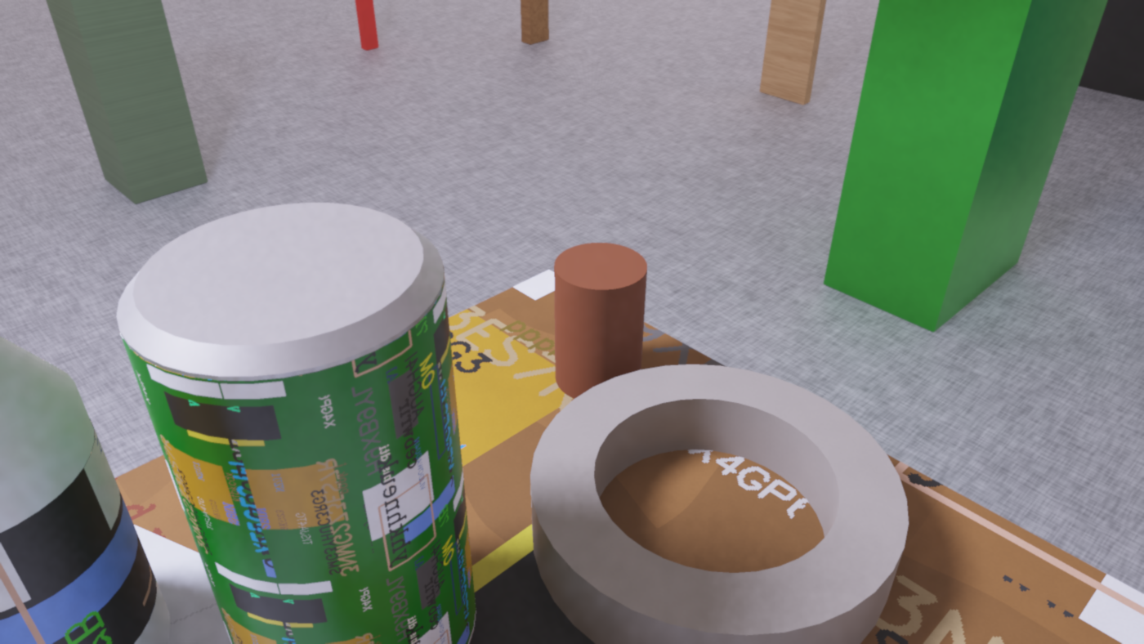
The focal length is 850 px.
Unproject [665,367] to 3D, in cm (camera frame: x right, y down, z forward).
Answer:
(3.4, 1.7, 31.5)

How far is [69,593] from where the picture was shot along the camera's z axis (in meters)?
0.202

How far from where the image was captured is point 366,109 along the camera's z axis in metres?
2.653

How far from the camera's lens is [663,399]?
299 mm

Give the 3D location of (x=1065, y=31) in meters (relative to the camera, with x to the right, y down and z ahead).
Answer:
(0.848, -0.500, 1.469)

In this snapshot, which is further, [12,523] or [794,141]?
[794,141]

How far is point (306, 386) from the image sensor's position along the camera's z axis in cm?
15.7

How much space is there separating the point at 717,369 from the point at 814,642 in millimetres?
110

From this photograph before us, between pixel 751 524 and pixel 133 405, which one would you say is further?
pixel 133 405

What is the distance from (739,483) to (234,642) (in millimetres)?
168

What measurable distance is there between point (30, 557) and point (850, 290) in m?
1.714

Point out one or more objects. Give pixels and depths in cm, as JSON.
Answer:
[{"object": "cylinder", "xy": [597, 315], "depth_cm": 31.1}, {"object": "can", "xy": [310, 422], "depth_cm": 16.2}]

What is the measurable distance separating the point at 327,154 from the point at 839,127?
1.485 metres

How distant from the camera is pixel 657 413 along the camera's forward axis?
0.299 metres

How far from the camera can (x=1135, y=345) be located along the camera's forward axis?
5.331 feet

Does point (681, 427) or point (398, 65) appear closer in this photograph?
point (681, 427)

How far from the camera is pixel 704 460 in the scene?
30.8 cm

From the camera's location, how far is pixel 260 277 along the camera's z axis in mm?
174
